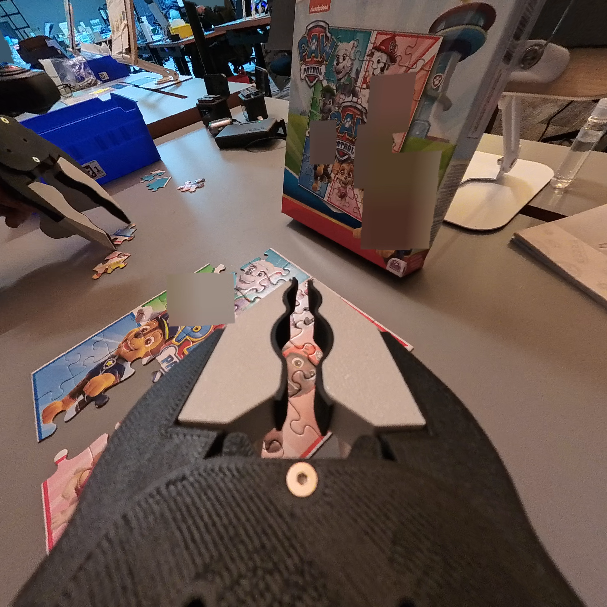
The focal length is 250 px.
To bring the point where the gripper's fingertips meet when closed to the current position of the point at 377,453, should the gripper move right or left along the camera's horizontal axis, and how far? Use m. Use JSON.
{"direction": "right", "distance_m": 0.017}

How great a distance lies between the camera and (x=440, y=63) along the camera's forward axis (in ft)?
0.520

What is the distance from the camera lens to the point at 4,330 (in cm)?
28.9

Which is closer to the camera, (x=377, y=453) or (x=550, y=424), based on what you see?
(x=377, y=453)

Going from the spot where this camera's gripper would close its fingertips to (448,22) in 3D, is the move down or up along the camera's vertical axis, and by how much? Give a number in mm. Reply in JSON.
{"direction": "up", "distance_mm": 151}

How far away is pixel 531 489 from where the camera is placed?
0.456ft

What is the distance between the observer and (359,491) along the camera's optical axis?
1.90 inches

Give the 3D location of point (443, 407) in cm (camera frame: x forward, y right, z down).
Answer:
(6.8, 3.7, 2.8)

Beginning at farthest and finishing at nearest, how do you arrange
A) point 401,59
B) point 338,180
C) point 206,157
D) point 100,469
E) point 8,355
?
point 206,157 → point 8,355 → point 338,180 → point 401,59 → point 100,469

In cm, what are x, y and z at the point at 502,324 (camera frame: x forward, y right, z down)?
(20.1, 15.8, 1.6)

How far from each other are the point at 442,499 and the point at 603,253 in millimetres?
304

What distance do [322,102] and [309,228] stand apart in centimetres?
12.6

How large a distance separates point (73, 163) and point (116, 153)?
213mm

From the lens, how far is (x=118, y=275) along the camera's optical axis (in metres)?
0.320

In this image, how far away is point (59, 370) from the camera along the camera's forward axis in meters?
0.240

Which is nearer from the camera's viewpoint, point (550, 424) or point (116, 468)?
point (116, 468)

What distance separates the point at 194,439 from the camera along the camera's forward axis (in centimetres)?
6.0

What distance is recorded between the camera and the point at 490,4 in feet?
0.443

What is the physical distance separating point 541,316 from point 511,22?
0.618 ft

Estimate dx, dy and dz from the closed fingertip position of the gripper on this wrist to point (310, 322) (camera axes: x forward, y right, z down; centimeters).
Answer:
(7.8, 0.6, 3.1)

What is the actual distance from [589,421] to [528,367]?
0.039 meters

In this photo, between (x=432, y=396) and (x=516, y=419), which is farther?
(x=516, y=419)

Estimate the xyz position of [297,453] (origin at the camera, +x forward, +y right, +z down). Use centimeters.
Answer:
(16.7, -0.4, 9.9)

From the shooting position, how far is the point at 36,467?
189 millimetres

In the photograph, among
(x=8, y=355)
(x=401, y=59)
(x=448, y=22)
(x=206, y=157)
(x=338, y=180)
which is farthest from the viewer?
(x=206, y=157)

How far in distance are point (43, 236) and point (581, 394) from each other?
67.8cm

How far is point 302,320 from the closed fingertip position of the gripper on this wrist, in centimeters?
8.6
